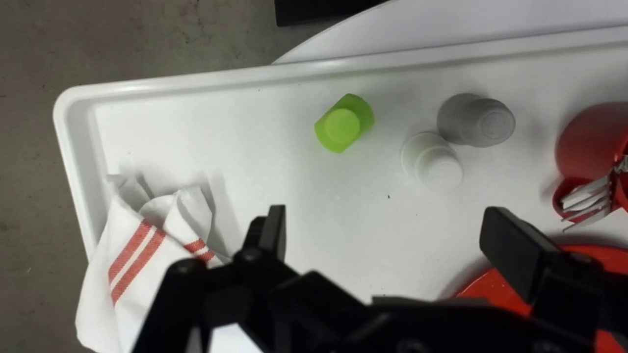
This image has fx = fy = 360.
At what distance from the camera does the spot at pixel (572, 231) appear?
12.8 inches
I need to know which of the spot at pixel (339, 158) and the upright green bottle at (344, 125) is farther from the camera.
The spot at pixel (339, 158)
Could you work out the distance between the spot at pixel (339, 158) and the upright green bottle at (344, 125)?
4.9 inches
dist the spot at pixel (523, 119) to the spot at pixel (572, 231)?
4.5 inches
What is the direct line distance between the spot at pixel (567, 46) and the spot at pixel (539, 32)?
1.0 inches
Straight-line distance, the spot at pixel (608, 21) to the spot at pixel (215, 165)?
14.0 inches
